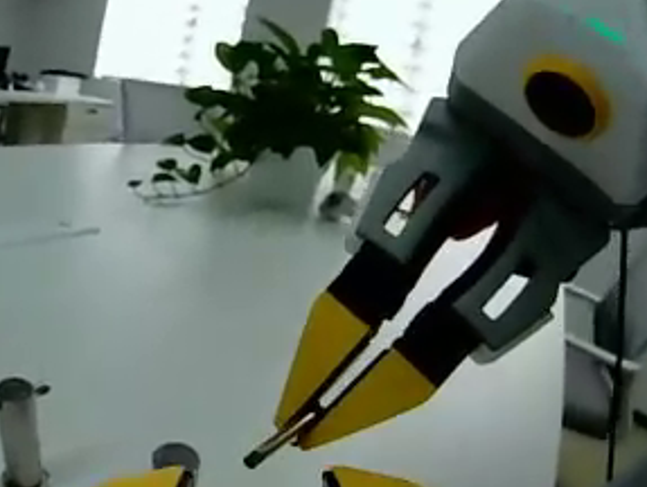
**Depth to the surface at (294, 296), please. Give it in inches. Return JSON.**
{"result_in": 20.6}

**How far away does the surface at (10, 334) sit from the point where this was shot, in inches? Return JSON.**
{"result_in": 11.9}

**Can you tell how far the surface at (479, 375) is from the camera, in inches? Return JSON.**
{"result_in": 17.6}

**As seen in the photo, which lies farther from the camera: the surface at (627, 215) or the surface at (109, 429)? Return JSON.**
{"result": "surface at (109, 429)"}

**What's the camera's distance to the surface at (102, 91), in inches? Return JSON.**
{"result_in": 147.5}

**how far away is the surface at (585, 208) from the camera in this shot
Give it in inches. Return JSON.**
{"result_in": 5.8}

